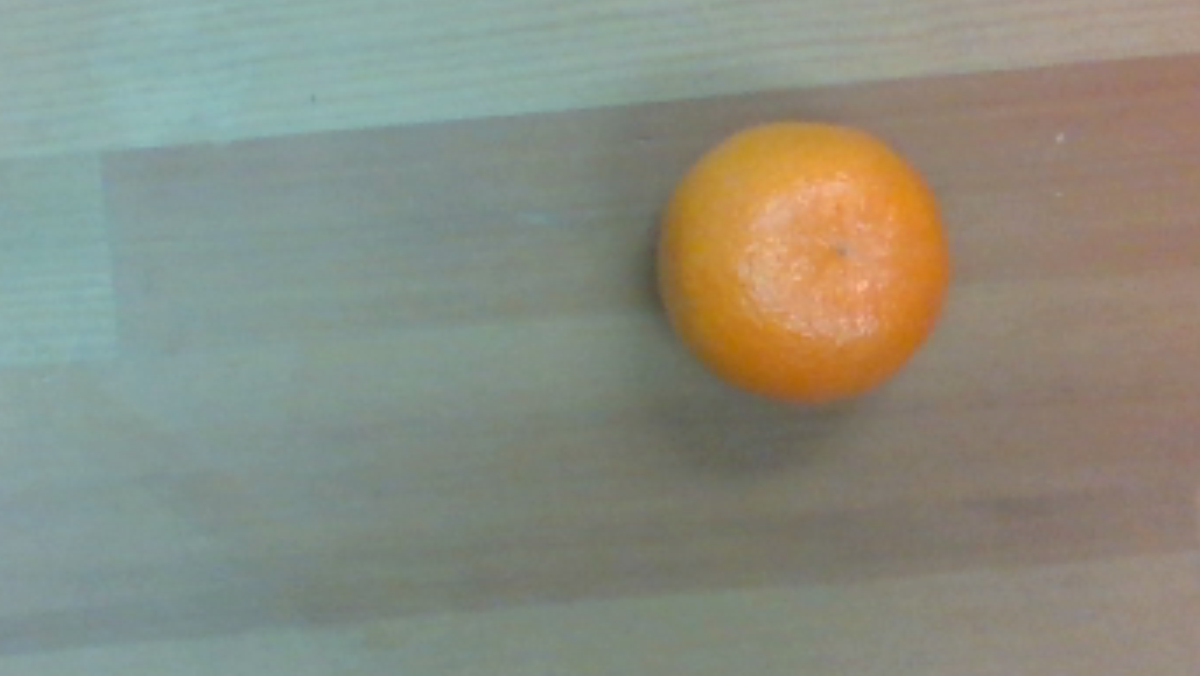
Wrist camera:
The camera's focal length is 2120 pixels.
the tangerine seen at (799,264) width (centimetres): 5.1
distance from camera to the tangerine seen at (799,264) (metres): 0.375
